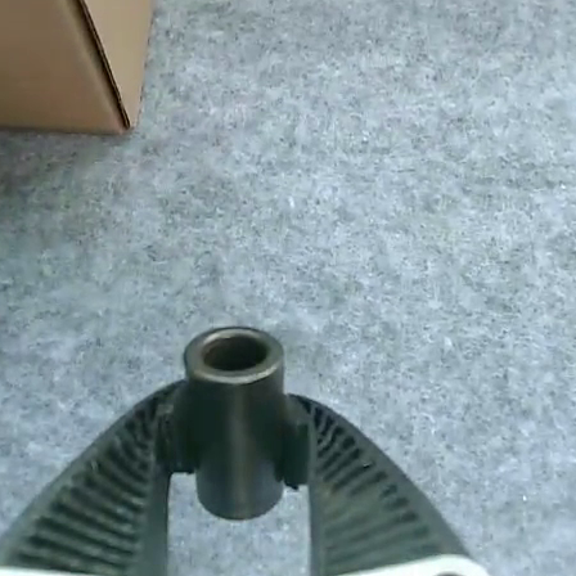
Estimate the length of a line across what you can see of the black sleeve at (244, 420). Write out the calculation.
True span ≈ 2.2 cm
Edges: (173, 435), (290, 412)
Span in pixels = √((290 − 173)² + (435 − 412)²) = 119 px
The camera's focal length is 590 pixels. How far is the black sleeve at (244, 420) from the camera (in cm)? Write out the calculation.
Depth = focal length × true span / span in pixels = 590 × 2.2 / 119 = 10.9 cm
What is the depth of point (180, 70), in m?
0.20
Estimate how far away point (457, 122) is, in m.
0.19
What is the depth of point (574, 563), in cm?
14.9
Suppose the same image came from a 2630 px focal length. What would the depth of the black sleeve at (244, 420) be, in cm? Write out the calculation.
Depth = focal length × true span / span in pixels = 2630 × 2.2 / 119 = 48.6 cm
